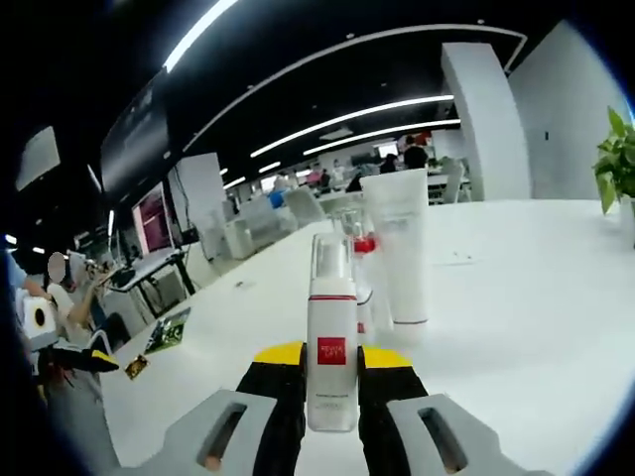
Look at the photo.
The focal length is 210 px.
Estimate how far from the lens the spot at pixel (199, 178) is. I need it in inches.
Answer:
~150 inches
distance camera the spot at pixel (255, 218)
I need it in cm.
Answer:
~265 centimetres
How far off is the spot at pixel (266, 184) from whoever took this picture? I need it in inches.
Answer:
~202 inches
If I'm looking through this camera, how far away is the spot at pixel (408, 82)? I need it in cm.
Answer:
~274 centimetres
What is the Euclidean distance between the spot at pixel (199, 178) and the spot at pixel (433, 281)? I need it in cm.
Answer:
~493 centimetres
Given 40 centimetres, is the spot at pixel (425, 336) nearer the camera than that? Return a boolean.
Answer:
true
